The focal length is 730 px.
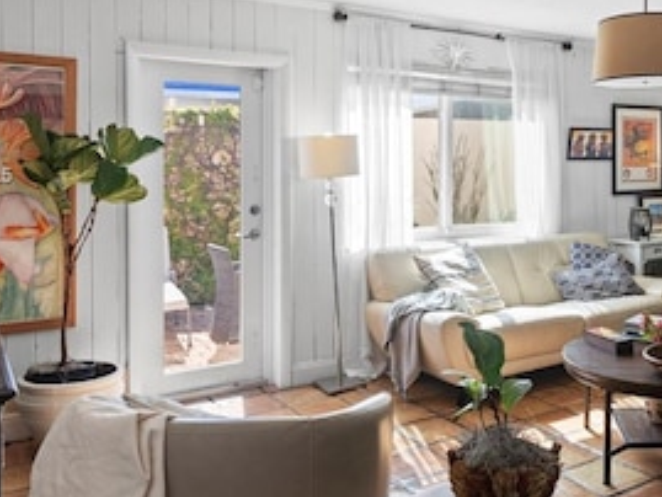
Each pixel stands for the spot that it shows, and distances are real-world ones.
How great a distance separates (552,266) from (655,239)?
1.10 meters

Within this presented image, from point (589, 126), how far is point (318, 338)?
291 cm

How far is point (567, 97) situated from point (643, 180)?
118 centimetres

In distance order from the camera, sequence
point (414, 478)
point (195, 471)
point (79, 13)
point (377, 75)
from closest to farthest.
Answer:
point (195, 471), point (414, 478), point (79, 13), point (377, 75)

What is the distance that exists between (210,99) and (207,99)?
1 cm

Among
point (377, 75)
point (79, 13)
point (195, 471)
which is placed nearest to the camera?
point (195, 471)

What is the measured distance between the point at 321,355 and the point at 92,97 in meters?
2.05

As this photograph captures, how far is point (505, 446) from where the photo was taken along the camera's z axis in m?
1.72

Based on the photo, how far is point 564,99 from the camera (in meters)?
5.68

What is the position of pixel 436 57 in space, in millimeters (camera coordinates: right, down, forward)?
(771, -1380, 5132)

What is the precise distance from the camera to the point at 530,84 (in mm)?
5456

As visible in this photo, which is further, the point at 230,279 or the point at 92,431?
the point at 230,279

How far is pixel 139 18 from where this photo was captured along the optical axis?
14.0ft

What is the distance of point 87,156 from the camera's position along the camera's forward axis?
3.80 m

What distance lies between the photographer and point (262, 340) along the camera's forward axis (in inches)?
193

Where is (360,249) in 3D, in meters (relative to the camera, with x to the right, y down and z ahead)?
(0.22, 0.00, 4.91)

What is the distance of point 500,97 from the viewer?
546cm

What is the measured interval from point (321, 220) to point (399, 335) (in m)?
0.90

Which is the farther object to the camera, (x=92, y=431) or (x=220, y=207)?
(x=220, y=207)

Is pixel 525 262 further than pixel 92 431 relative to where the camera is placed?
Yes

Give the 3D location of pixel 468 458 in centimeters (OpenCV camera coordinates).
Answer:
(33, 49, 174)

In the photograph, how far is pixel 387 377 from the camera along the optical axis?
4.92 meters

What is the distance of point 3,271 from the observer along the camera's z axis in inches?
162
